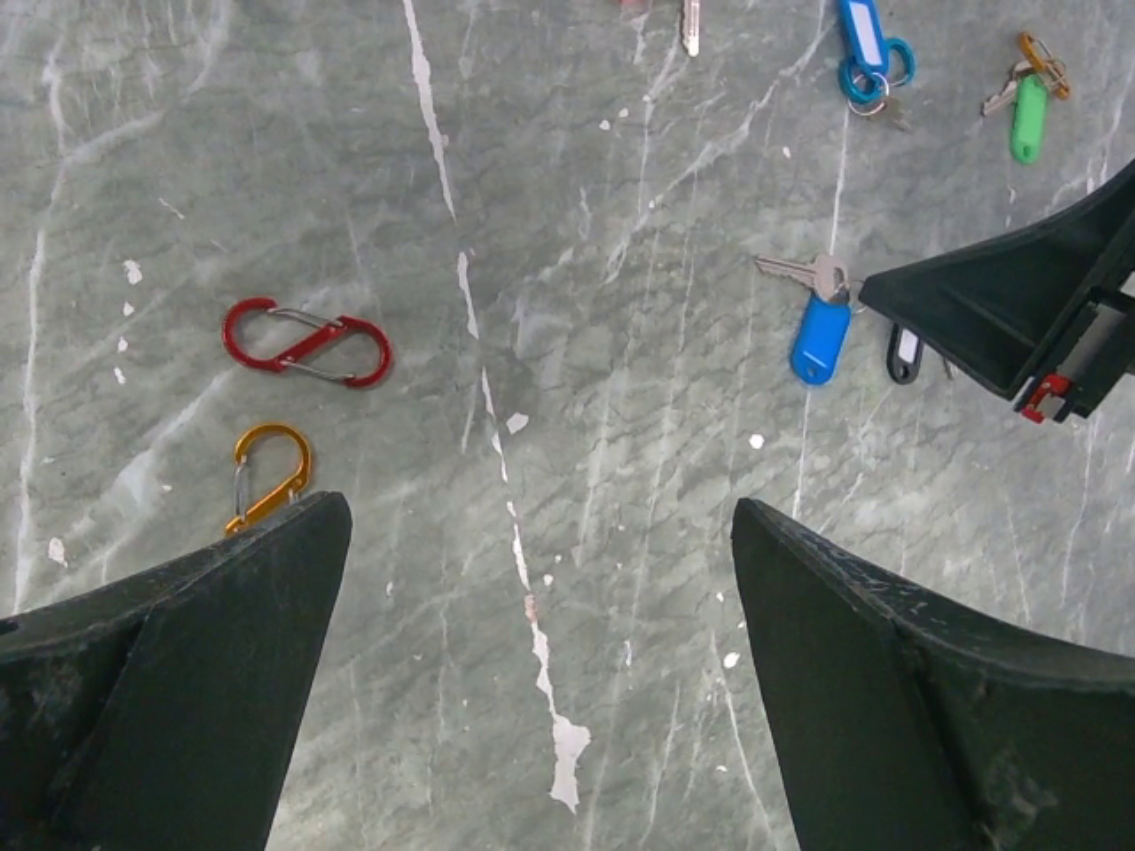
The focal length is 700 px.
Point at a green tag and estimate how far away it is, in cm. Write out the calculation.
Pixel: (1025, 137)
Opposite edges: (1023, 164), (1035, 74)
Span in the image = sqrt((1035 - 1023)^2 + (164 - 74)^2) = 91 px
Actual span: about 5.1 cm
Depth = focal length * actual span / span in the image = 700 * 5.1 / 91 = 39.2 cm
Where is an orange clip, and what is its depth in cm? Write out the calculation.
Pixel: (250, 438)
Opposite edges: (236, 477), (305, 485)
Span in the image = sqrt((305 - 236)^2 + (485 - 477)^2) = 69 px
Actual span: about 2.1 cm
Depth = focal length * actual span / span in the image = 700 * 2.1 / 69 = 21.3 cm
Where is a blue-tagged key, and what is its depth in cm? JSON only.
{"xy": [818, 346], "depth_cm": 30.9}
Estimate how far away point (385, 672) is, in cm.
23.5
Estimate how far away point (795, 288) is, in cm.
31.2
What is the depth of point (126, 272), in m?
0.202
